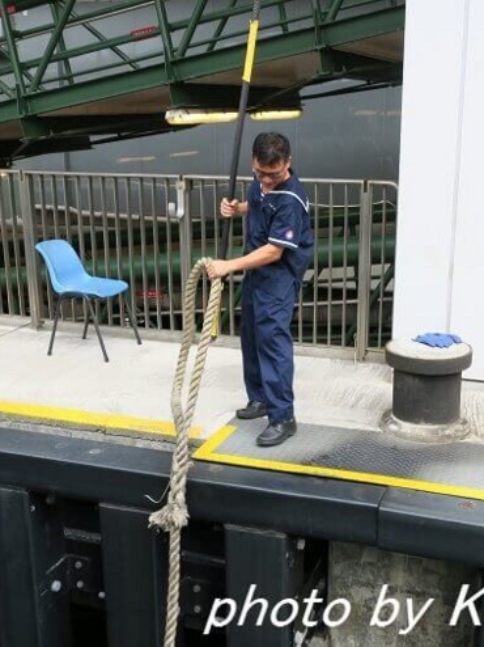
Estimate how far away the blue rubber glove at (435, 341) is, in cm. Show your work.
Opposite edges: (413, 339), (463, 342)
True size ~ 29.2 cm
Size in the image = sqrt((463 - 413)**2 + (342 - 339)**2) = 50 px
Focal length ~ 770 px
Depth = focal length * true size / size in the image = 770 * 29.2 / 50 = 449.7 cm
